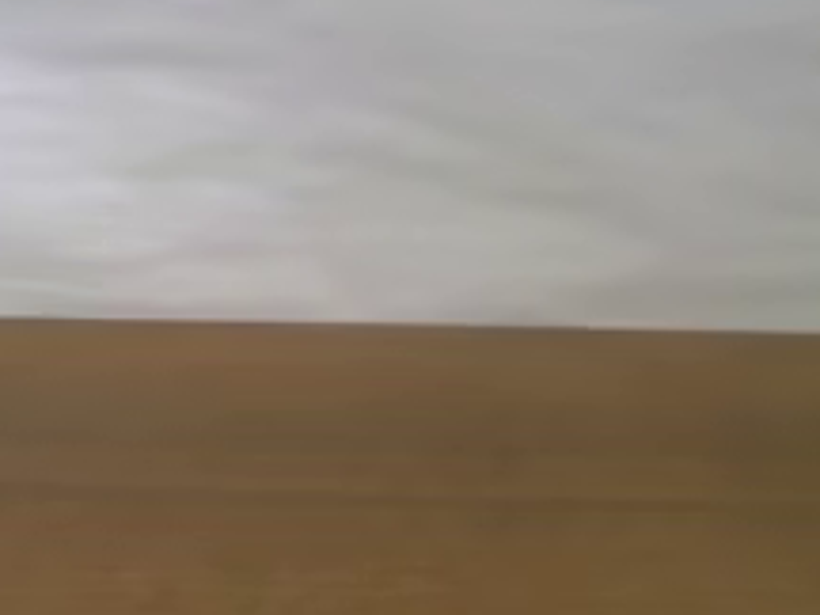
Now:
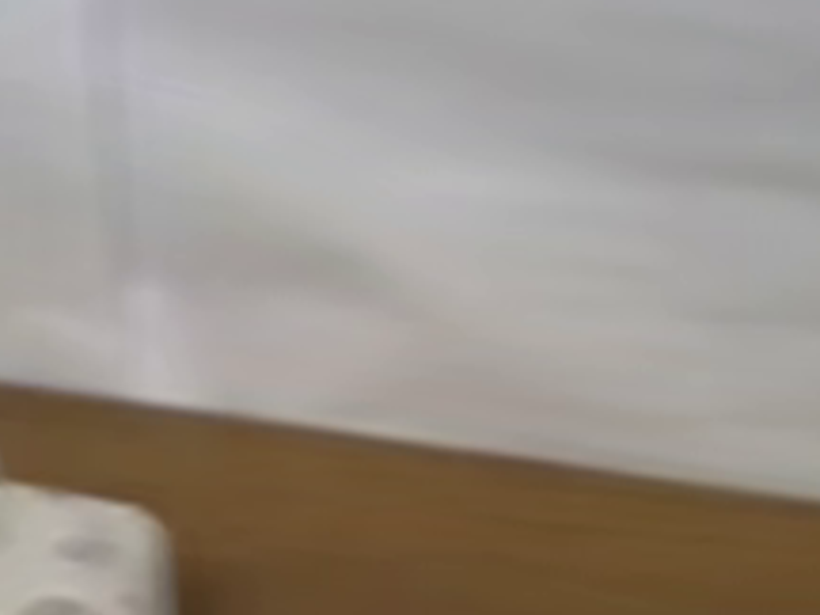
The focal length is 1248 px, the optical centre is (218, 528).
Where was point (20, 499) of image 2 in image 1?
out of view
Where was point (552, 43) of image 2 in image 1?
out of view
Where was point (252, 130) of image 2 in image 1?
out of view
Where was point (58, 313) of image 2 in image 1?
out of view
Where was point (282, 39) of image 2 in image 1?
out of view
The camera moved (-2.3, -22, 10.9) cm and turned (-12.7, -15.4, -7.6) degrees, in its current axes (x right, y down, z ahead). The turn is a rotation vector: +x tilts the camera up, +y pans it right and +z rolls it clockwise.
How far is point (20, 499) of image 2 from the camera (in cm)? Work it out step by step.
Match in image 1: out of view, so can't triangulate
Estimated depth ≈ 34.8 cm
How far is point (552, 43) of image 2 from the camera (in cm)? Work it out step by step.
Match in image 1: out of view, so can't triangulate
Estimated depth ≈ 37.7 cm
